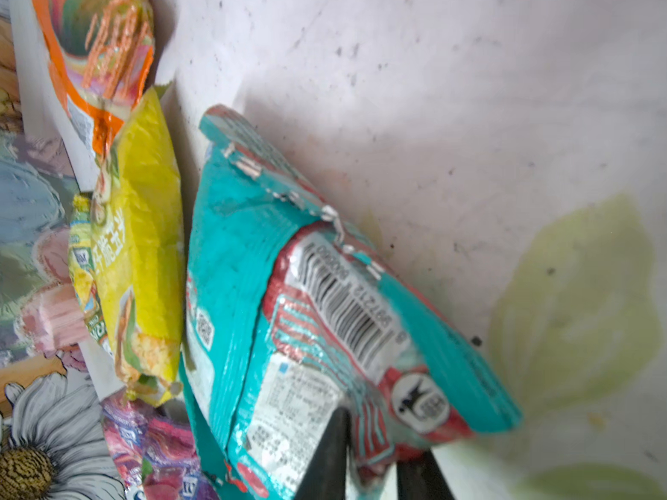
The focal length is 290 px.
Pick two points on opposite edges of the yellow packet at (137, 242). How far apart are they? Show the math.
Actual size ≈ 15.4 cm
Edges: (132, 110), (144, 400)
Size in pixels = √((144 - 132)² + (400 - 110)²) = 290 px
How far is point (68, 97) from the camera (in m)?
0.158
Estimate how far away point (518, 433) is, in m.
0.079
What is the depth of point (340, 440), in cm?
7.3
